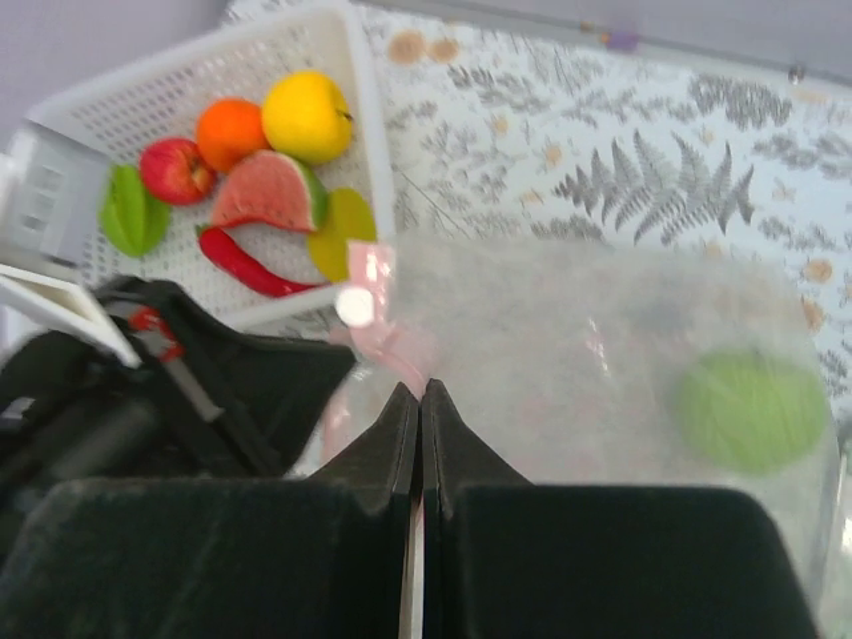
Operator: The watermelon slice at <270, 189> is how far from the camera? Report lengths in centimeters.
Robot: 45.5 centimeters.
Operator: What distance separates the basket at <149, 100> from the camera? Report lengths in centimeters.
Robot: 48.9 centimeters.
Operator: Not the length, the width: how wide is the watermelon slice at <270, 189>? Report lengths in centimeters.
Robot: 6.2 centimeters.
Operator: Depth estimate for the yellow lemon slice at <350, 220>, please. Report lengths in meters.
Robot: 0.431 meters.
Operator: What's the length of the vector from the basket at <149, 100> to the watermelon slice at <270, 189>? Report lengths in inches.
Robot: 6.3 inches.
